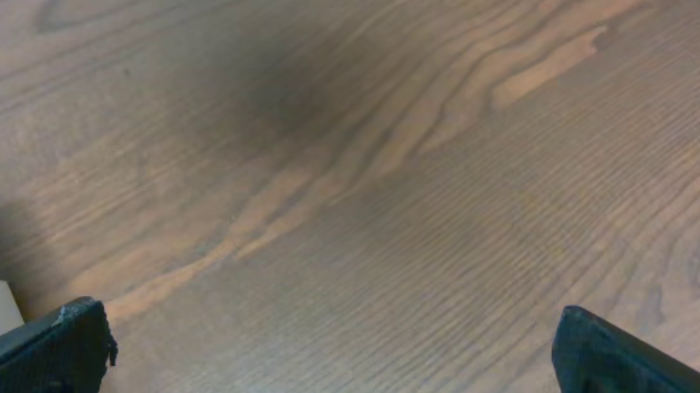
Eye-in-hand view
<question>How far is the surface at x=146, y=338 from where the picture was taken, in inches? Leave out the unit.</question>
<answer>12.1</answer>
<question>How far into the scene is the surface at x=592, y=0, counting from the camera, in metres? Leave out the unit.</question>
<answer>0.387</answer>
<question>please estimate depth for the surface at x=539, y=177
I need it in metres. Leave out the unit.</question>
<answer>0.345</answer>
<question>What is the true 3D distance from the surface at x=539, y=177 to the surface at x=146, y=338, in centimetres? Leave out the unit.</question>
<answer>29.8</answer>
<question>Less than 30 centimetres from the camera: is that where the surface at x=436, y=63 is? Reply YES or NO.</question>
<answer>NO</answer>
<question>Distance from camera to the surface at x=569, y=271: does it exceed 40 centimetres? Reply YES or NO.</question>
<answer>NO</answer>
